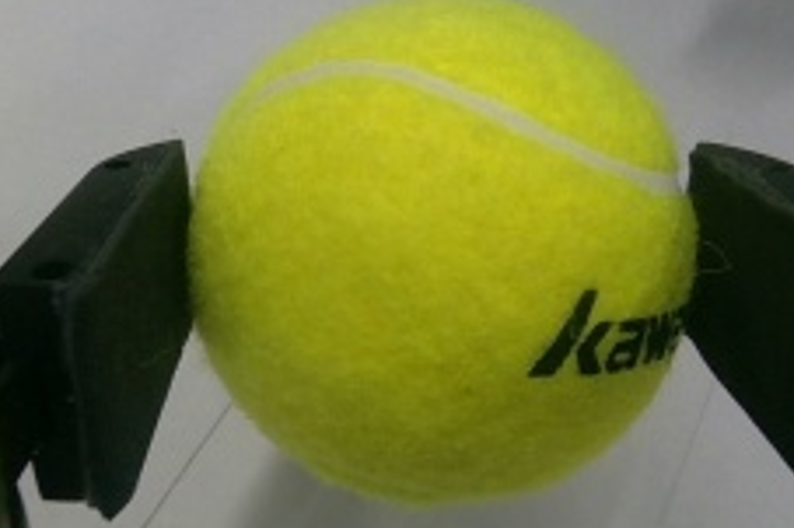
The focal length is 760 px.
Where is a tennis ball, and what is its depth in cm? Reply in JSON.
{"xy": [442, 253], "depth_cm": 6.6}
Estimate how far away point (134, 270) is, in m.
0.08
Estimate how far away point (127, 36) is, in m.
0.20
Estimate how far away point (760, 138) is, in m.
0.21
